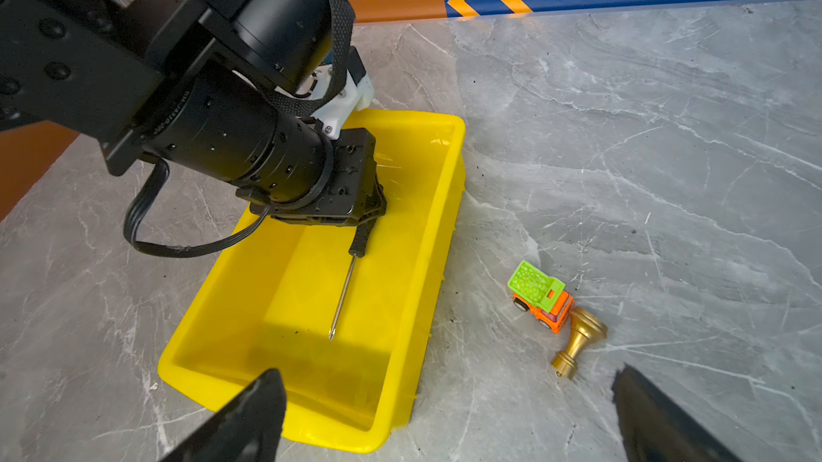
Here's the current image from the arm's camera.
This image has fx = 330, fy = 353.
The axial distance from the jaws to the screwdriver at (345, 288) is 18.0 centimetres.
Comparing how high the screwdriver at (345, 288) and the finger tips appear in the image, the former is higher.
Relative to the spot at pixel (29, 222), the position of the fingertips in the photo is lower.
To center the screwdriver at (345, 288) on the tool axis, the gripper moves 10.1 centimetres left and 12.0 centimetres down.
